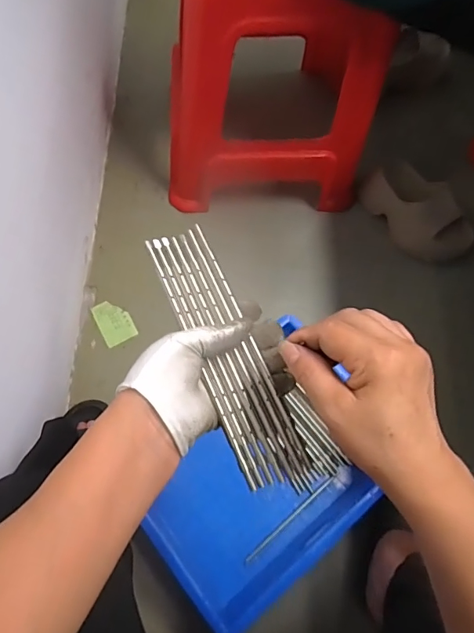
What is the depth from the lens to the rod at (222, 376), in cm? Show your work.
Opposite edges: (176, 235), (281, 481)
Real span across the view ≈ 21.6 cm
Apparent span = √((281 − 176)² + (481 − 235)²) = 267 px
Focal length ≈ 450 px
Distance = focal length × real span ÷ apparent span = 450 × 21.6 ÷ 267 = 36.4 cm
